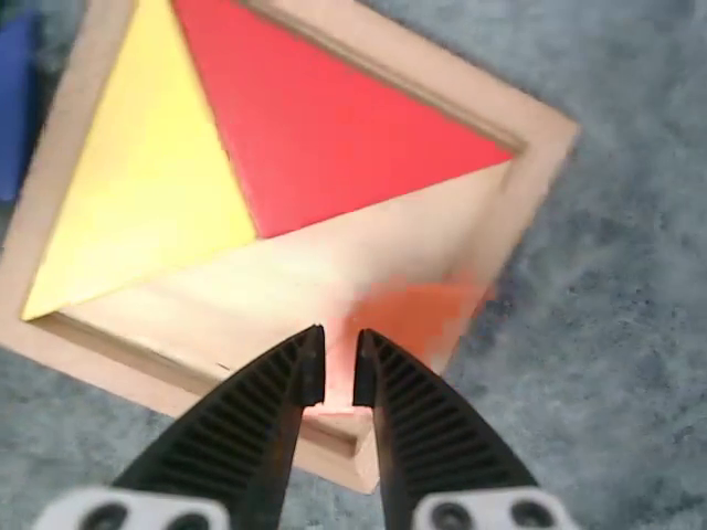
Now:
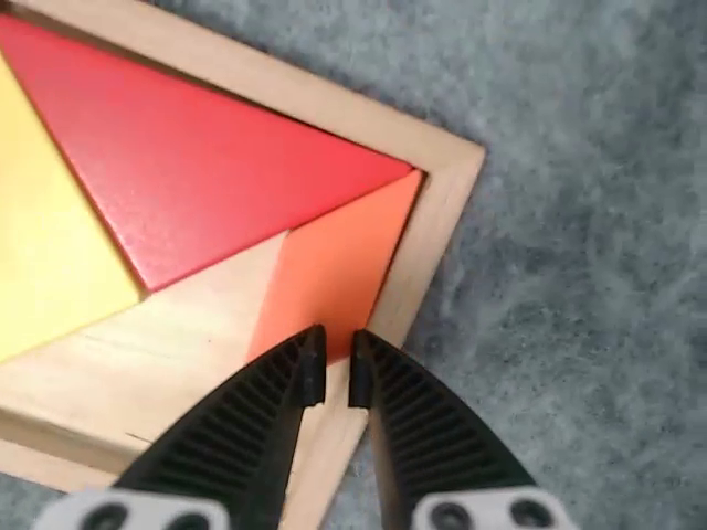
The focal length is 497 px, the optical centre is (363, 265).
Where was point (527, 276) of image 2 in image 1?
[598, 247]
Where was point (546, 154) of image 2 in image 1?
[628, 136]
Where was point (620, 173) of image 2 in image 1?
[691, 159]
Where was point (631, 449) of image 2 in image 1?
[673, 413]
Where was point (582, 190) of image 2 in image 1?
[656, 172]
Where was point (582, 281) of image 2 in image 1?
[648, 255]
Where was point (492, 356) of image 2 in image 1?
[557, 318]
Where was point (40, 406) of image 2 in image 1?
[143, 333]
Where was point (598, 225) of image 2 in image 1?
[666, 206]
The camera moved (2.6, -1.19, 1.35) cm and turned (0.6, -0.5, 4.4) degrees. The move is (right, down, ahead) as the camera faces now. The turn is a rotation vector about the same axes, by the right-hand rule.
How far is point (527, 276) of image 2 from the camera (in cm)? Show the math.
In image 1: (598, 247)
Lens distortion: small
Without the rotation = (598, 247) rotated by (-0.6, 0.5, -4.4) degrees = (601, 234)
Disparity in x = 601 - 527 = 74 px
Pixels from centre = 601 - 363 = 238 px
Depth = (focal length · move right - pixels from centre · move ahead) / disparity = (497 · 2.6 - 238 · 1.35) / 74 = (1292.2 - 321.3) / 74 = 970.9 / 74 = 13.1 cm
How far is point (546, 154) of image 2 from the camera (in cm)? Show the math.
In image 1: (628, 136)
Lens distortion: small
Without the rotation = (628, 136) rotated by (-0.6, 0.5, -4.4) degrees = (622, 121)
Disparity in x = 622 - 546 = 76 px
Pixels from centre = 622 - 363 = 259 px
Depth = (focal length · move right - pixels from centre · move ahead) / disparity = (497 · 2.6 - 259 · 1.35) / 76 = (1292.2 - 349.65) / 76 = 942.55 / 76 = 12.4 cm
